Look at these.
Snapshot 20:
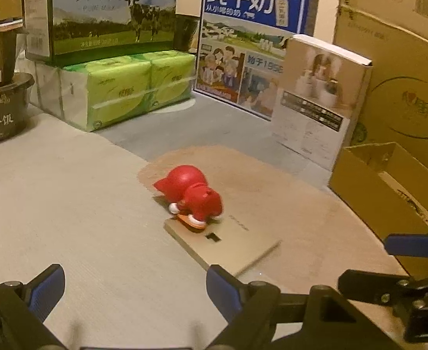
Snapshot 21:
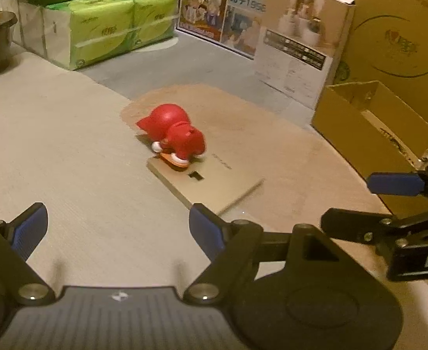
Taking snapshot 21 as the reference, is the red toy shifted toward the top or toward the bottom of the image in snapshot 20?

toward the bottom

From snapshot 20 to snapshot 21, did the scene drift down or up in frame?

up

